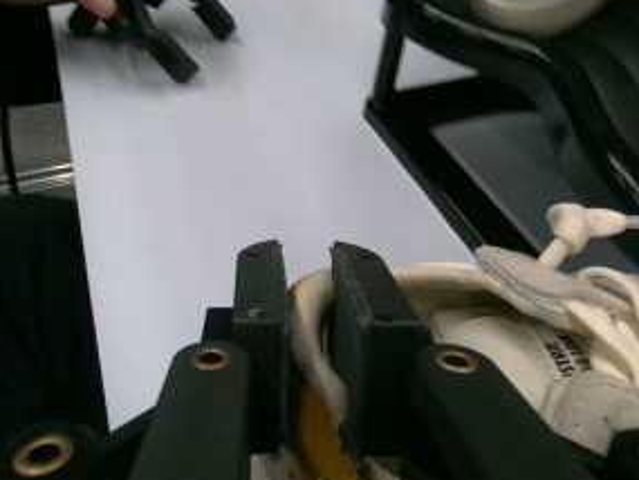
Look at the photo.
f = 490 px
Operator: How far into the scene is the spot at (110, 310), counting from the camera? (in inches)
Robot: 10.4in
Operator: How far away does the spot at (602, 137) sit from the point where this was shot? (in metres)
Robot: 0.214m
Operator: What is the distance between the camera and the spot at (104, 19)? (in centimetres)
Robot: 36.2cm
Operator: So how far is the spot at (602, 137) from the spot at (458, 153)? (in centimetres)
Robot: 15.9cm
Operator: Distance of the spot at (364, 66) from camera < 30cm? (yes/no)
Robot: no
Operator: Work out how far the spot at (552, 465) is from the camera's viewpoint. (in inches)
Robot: 2.2in
